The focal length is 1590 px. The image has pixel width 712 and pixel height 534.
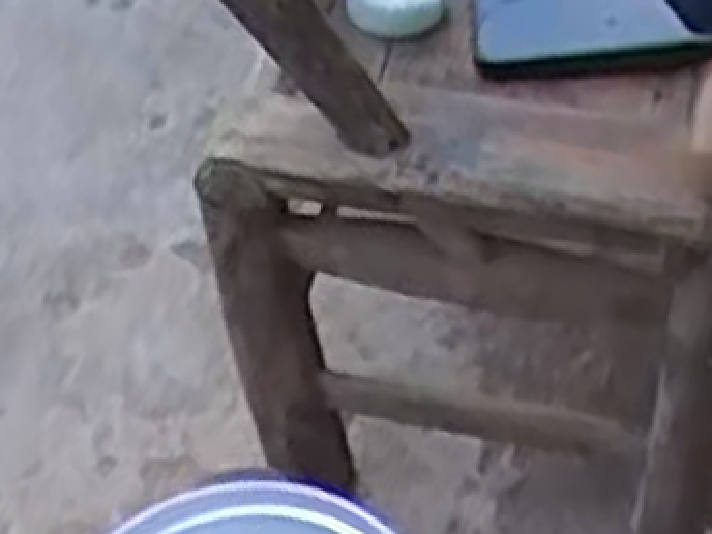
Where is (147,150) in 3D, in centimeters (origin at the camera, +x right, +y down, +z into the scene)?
(-15.2, -8.5, 116.1)

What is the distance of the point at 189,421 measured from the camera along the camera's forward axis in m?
0.986

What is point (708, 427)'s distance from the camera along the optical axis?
2.466 ft

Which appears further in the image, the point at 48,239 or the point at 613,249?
the point at 48,239

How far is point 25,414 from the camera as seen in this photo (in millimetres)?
1018

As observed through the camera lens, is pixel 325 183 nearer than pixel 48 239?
Yes

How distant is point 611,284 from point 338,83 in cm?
15.9

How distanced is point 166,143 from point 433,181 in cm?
50.0

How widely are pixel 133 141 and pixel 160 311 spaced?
0.560 feet

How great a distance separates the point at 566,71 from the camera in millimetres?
749

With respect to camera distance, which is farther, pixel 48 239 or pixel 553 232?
pixel 48 239

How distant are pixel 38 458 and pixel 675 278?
462 millimetres

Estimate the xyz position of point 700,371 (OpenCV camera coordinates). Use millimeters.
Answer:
(155, 47, 716)

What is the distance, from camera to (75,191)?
3.737 ft

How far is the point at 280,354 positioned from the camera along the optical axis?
0.800m

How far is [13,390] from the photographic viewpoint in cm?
103.2

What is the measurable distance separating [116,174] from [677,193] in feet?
1.886

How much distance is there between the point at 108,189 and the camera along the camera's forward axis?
1.145 m

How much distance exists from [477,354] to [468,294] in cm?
26.3

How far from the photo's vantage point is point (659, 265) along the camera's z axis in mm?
698

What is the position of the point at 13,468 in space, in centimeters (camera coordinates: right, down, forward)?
(-21.0, 12.3, 98.8)
